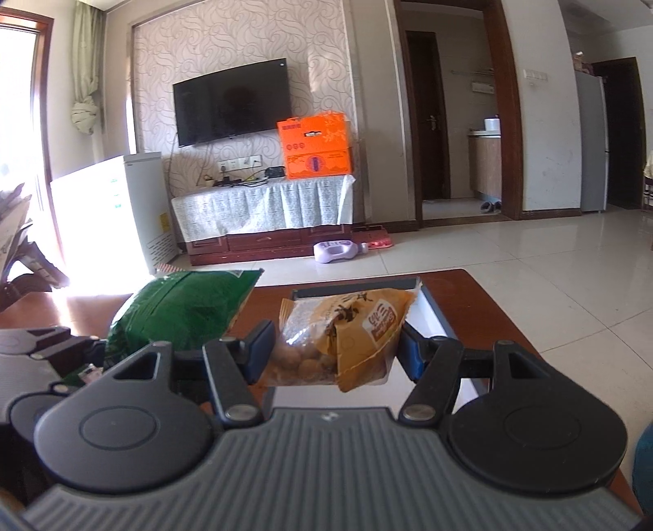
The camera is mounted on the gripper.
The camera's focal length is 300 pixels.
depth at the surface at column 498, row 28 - 180cm
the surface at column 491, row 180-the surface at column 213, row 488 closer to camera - The surface at column 213, row 488
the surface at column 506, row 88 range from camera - 203cm
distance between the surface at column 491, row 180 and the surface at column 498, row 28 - 164cm
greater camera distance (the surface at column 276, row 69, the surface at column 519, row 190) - The surface at column 519, row 190
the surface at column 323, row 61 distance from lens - 195cm
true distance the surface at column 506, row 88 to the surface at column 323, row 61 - 158cm
